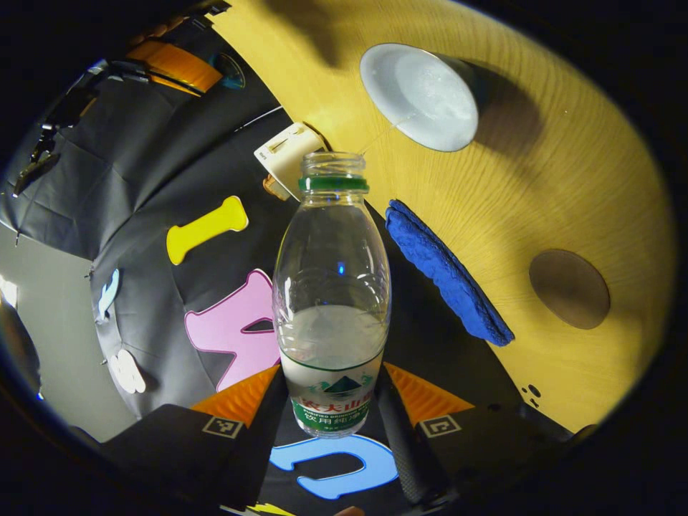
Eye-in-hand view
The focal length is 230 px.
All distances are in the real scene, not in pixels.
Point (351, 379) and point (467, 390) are 43.9 centimeters apart.
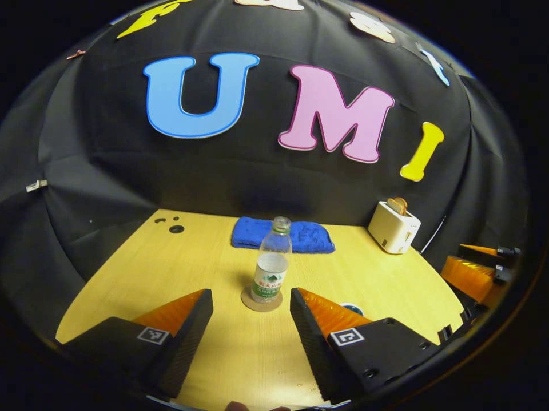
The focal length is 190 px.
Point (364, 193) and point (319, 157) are 25.0 centimeters apart.
